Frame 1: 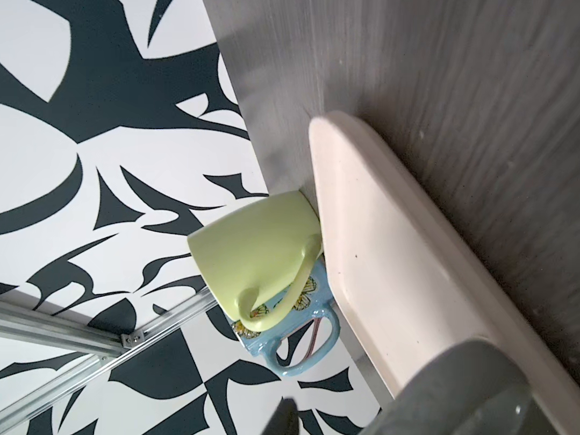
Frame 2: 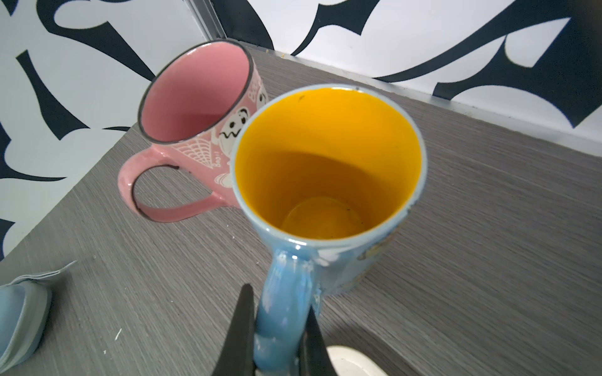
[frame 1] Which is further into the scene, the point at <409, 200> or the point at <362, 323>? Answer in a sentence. The point at <362, 323> is the more distant one.
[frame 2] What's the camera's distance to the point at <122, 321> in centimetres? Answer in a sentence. Its depth is about 21.8 cm.
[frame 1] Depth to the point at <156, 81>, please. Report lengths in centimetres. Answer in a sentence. I'd estimate 42.4 cm.
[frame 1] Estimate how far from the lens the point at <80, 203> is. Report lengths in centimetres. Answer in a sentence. I'd say 51.5 cm.
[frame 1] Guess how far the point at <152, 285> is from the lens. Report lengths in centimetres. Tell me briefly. About 74.8 cm from the camera.
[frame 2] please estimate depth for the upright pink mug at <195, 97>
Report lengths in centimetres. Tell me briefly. 18.1 cm, roughly.
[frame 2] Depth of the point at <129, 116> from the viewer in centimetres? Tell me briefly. Depth: 40.7 cm.
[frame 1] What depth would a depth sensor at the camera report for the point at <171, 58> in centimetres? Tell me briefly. 40.9 cm.
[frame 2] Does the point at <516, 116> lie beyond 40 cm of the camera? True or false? false
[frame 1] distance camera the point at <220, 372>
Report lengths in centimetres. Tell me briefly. About 81.4 cm from the camera.
